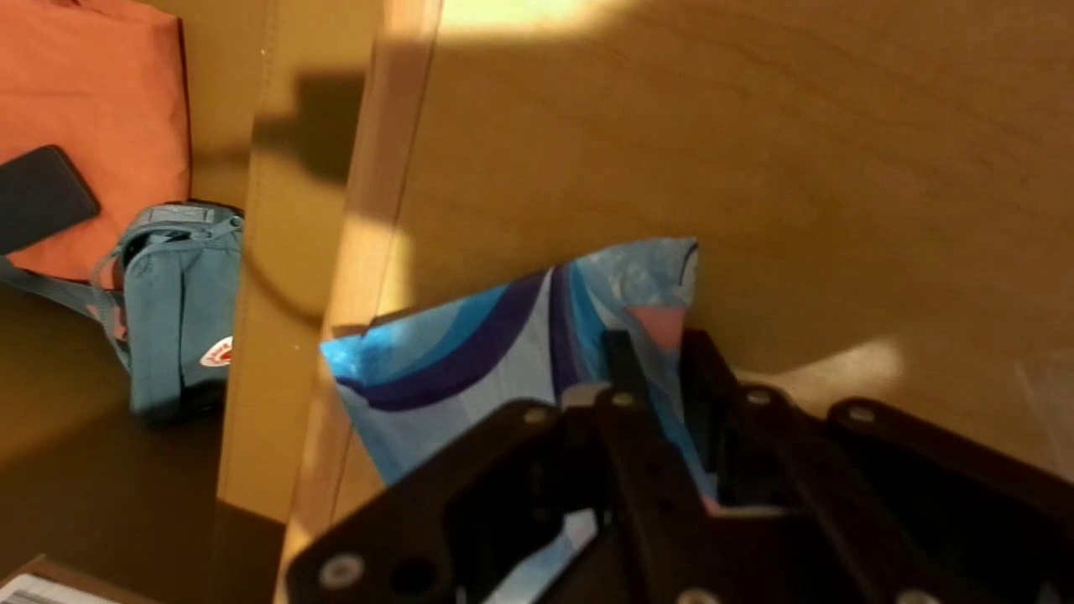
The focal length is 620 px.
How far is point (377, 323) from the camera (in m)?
0.200
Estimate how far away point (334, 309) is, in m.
0.206
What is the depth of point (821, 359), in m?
0.165
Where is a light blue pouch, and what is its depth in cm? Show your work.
Location: (501, 346)
Edges: (339, 389), (677, 367)
Apparent span = sqrt((677 - 339)**2 + (389 - 367)**2) = 339 px
Actual span ~ 10.2 cm
Depth = focal length * actual span / apparent span = 620 * 10.2 / 339 = 18.7 cm
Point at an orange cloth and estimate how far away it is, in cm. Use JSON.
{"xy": [91, 55], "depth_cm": 47.5}
